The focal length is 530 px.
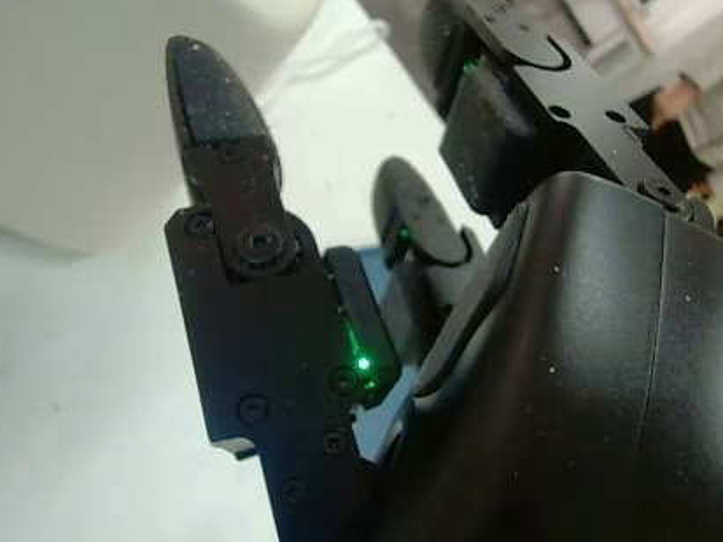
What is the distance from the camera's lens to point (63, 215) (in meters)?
0.220

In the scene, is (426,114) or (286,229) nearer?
(286,229)

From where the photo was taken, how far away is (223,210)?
8.2 centimetres

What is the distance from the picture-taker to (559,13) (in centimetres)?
327.6

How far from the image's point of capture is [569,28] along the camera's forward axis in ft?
10.684

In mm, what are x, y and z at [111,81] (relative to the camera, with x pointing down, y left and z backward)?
(-59, 78, -173)

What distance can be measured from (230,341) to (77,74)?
13.9 centimetres

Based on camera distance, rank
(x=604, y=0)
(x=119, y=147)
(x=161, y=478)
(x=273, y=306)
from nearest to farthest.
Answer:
(x=273, y=306) → (x=119, y=147) → (x=161, y=478) → (x=604, y=0)

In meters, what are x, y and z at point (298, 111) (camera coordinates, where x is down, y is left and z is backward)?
(-0.127, 0.050, -0.431)

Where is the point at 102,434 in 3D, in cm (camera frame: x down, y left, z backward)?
(6.9, 10.9, -22.6)

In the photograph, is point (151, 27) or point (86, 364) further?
point (86, 364)

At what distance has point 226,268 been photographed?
0.257 feet

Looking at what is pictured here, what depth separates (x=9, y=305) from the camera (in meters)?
0.226

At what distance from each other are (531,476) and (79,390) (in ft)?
0.734

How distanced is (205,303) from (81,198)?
6.49 inches

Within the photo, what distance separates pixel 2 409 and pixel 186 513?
3.34 inches

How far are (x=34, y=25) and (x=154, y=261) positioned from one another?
13.6 cm

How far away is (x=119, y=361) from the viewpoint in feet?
0.802

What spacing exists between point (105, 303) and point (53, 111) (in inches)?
3.90

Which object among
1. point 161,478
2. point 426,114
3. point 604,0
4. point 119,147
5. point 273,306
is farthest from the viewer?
point 604,0

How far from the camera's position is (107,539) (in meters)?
0.210

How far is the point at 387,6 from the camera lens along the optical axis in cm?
258.6

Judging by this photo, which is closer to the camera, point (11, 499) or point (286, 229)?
point (286, 229)
